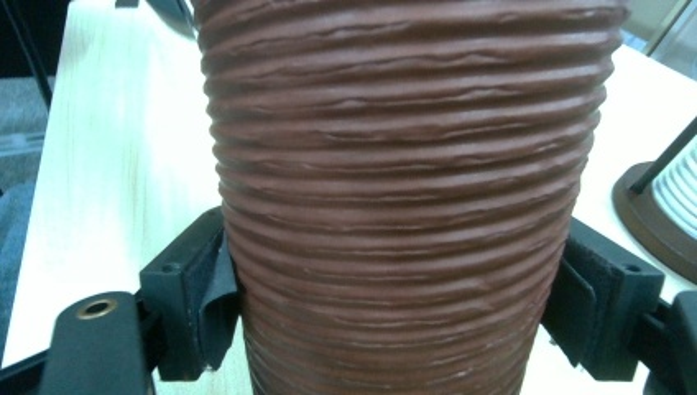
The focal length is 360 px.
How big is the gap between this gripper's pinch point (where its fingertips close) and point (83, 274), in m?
0.143

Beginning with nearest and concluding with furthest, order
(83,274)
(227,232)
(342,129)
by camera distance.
(342,129)
(227,232)
(83,274)

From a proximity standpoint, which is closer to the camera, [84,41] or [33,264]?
[33,264]

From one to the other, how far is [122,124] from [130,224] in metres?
0.091

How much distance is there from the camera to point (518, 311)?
0.062m

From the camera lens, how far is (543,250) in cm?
6.1

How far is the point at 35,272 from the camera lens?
0.529ft

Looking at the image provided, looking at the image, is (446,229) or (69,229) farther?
(69,229)

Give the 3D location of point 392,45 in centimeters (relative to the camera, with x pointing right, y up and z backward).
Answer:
(0.6, 1.9, -4.5)

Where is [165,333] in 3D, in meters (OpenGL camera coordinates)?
(-0.032, -0.024, -0.063)

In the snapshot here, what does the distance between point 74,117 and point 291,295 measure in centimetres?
25.9

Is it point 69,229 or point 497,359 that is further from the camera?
point 69,229

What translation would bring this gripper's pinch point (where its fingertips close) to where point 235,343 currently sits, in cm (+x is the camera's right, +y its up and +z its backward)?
(-5.6, -5.4, -3.7)

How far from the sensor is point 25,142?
1146mm

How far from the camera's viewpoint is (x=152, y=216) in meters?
0.190

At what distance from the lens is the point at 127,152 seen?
22.1 cm

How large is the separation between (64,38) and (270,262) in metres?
0.364

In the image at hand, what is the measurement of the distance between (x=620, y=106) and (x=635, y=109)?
14mm

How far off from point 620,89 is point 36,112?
1.646 metres

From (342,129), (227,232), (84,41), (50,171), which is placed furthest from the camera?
(84,41)

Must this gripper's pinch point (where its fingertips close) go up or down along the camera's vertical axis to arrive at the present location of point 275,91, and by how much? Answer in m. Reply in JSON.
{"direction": "up", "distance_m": 0.022}

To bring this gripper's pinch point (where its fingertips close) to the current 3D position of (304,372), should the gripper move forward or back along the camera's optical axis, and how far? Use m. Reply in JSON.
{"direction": "back", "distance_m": 0.048}

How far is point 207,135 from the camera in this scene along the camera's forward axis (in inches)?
9.43

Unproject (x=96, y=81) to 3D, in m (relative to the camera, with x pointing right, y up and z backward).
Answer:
(-0.190, 0.088, -0.268)

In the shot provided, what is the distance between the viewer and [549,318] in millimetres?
76

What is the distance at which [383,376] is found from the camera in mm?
58

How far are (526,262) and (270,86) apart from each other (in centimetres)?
5.0
